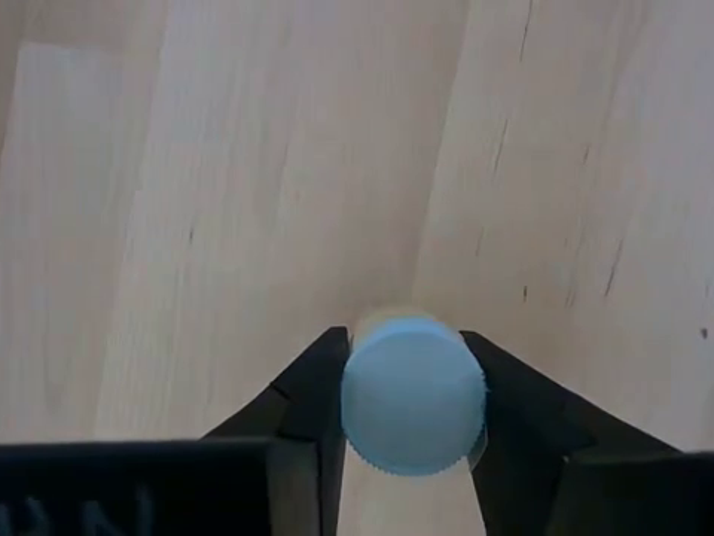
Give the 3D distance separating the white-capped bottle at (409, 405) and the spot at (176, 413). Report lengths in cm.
10.2 cm

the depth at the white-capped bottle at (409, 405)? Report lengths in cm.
8.7 cm

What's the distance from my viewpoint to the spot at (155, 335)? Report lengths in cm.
15.9 cm

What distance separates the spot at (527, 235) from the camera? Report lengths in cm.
14.6 cm

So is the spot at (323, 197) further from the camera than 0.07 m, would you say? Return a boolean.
true

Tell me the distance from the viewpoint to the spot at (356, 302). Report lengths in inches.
6.0 in

